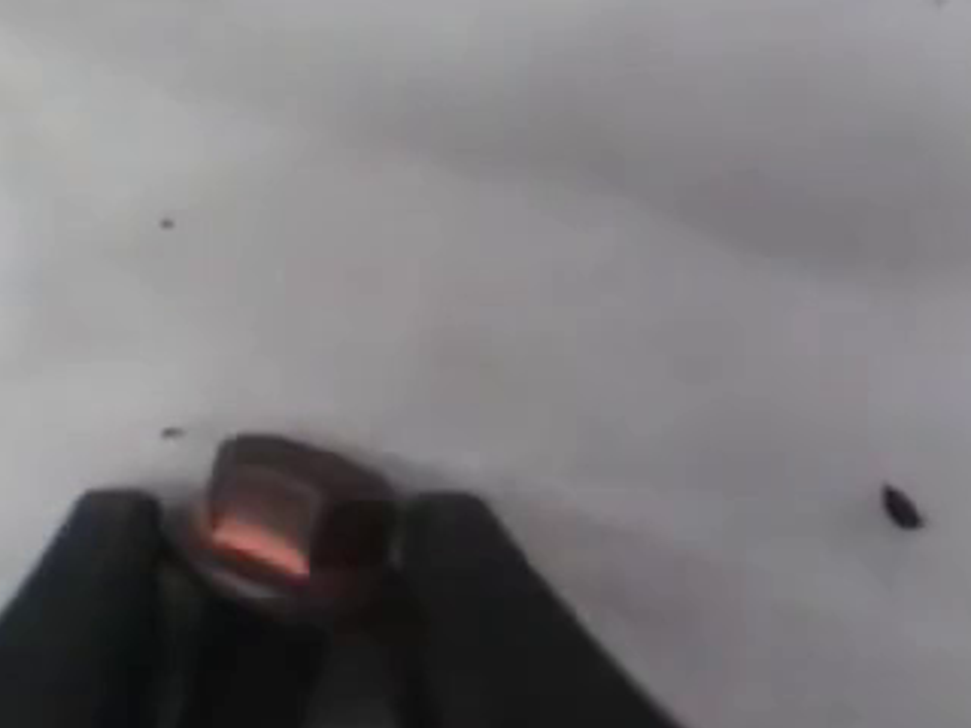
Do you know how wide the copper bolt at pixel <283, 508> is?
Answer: I'd say 1.5 cm.
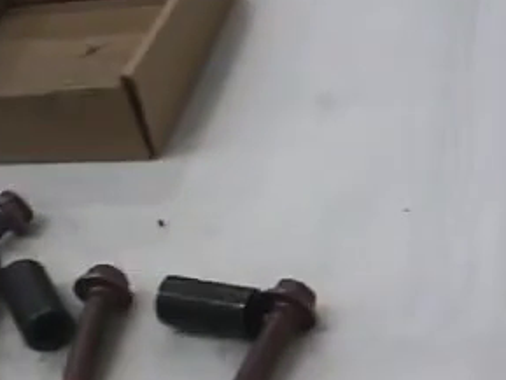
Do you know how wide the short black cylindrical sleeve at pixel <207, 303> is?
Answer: I'd say 1.7 cm.
